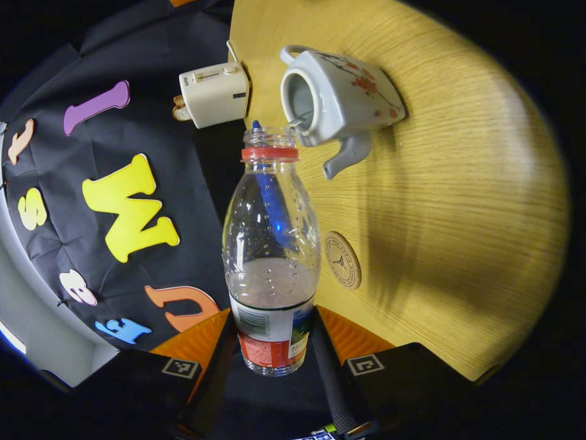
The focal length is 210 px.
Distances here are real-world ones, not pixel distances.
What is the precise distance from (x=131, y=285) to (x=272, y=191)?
82.2cm

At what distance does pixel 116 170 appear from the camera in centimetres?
47.5

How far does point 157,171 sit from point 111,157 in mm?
212

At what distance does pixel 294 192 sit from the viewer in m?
0.099

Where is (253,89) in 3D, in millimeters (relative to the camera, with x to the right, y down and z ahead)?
(-81, -337, 364)

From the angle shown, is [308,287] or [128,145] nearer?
[308,287]

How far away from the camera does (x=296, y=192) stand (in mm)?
99

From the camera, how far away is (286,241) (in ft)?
0.308

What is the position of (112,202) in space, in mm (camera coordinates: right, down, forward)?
(-619, -78, 494)

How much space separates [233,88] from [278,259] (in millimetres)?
433

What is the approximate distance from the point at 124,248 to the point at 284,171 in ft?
2.450

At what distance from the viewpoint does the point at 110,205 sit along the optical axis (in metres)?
0.492

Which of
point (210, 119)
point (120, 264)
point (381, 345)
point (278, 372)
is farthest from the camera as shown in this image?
point (120, 264)

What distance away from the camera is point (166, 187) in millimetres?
550

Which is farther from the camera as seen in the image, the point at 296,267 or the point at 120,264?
the point at 120,264

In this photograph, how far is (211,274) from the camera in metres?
0.631

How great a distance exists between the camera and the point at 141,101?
0.435 meters

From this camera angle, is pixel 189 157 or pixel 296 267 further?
pixel 189 157

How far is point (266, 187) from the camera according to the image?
94mm

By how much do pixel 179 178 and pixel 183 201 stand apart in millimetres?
85

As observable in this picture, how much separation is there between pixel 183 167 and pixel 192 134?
12.7 cm

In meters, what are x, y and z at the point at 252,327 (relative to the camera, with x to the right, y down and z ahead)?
(-0.022, 0.069, 0.099)

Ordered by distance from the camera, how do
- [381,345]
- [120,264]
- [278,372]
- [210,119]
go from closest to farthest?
[381,345]
[278,372]
[210,119]
[120,264]
